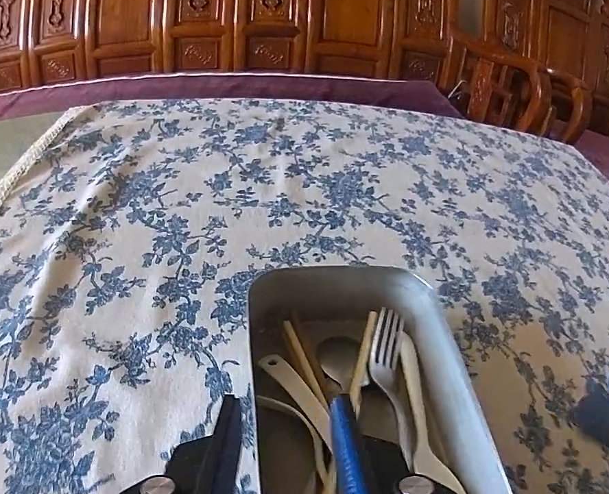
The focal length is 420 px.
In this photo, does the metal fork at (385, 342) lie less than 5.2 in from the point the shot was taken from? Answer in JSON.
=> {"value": false}
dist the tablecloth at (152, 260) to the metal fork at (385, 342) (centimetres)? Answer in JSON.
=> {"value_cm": 20.6}
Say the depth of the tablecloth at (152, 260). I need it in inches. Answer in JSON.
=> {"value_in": 13.7}
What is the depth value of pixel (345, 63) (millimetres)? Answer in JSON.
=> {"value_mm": 1248}
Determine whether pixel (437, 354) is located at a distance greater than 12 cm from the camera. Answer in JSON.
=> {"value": true}
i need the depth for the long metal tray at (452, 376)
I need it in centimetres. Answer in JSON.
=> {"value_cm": 23.4}
